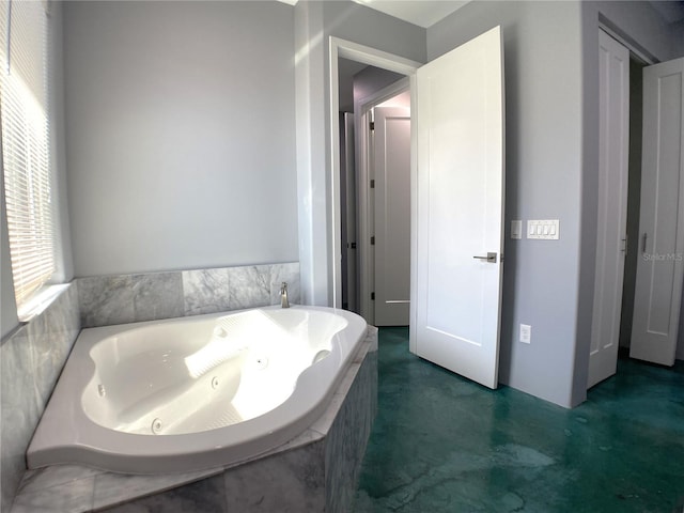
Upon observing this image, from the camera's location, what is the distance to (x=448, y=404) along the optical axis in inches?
76.2

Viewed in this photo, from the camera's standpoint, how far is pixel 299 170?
91.2 inches

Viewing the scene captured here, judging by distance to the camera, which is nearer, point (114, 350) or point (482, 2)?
point (114, 350)

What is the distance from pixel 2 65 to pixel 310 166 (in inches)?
57.1

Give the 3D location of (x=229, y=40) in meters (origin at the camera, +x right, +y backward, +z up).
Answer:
(-0.70, -2.10, 1.35)

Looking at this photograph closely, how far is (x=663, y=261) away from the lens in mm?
2408

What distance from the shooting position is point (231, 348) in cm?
195

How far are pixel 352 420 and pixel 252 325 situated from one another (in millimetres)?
1023

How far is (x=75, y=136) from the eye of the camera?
1736mm

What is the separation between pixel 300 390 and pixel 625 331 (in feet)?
9.65

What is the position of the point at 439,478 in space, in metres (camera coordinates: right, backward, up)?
(0.39, -1.35, -0.89)

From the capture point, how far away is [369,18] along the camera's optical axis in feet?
7.50

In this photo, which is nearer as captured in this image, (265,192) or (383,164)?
(265,192)

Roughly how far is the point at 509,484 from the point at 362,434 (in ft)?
1.95

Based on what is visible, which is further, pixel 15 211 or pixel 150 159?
pixel 150 159

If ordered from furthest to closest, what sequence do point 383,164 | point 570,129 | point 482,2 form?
point 383,164 > point 482,2 > point 570,129

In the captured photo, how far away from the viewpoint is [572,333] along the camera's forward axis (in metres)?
1.82

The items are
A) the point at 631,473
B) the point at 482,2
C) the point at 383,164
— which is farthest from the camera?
the point at 383,164

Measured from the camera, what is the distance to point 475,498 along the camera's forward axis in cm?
125

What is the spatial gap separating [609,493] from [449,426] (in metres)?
0.64

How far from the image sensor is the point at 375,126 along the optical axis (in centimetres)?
338

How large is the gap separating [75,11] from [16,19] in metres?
0.89

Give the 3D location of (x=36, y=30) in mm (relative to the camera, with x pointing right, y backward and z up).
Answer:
(-1180, -1303, 874)
